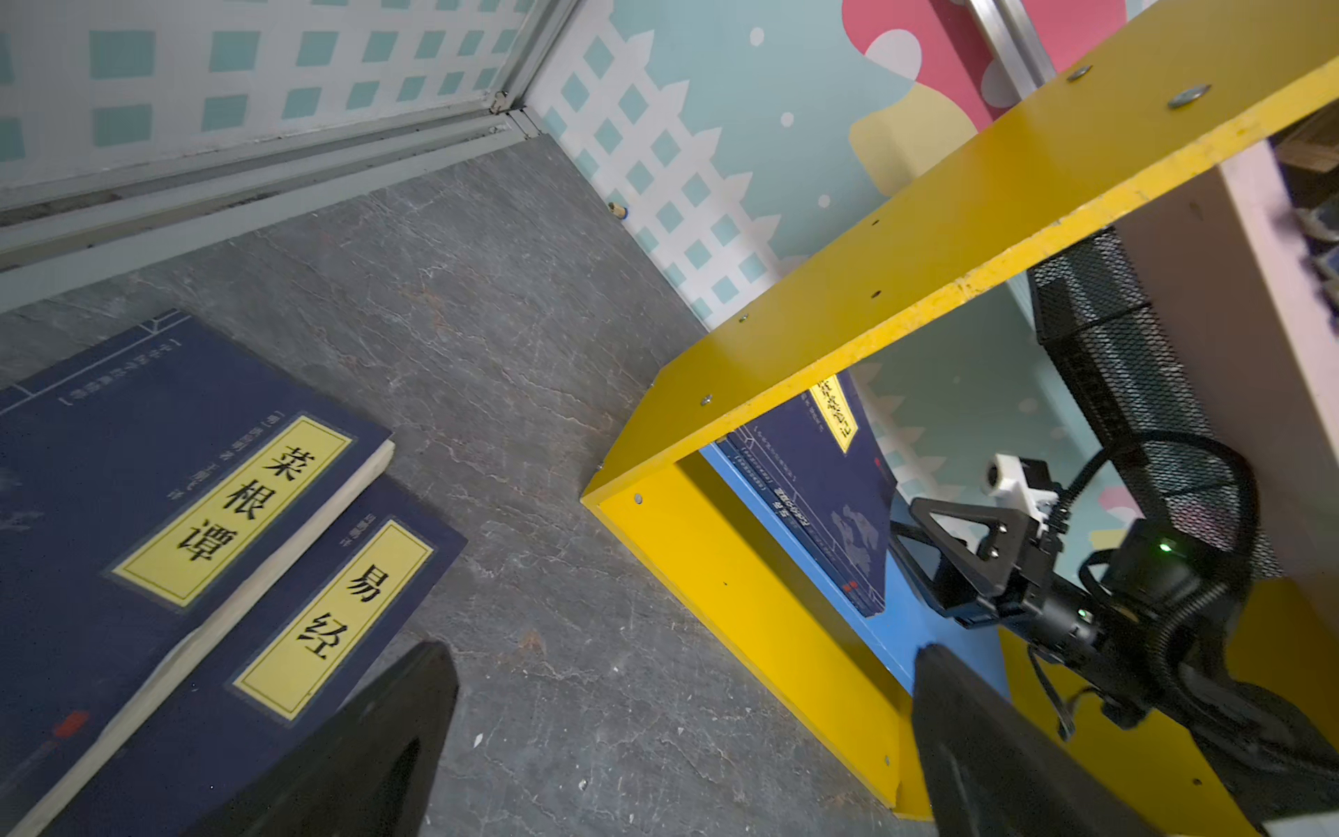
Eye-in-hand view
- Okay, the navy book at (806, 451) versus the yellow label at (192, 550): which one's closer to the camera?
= yellow label
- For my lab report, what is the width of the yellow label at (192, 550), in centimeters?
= 3.2
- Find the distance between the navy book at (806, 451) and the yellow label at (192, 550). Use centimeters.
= 35.2
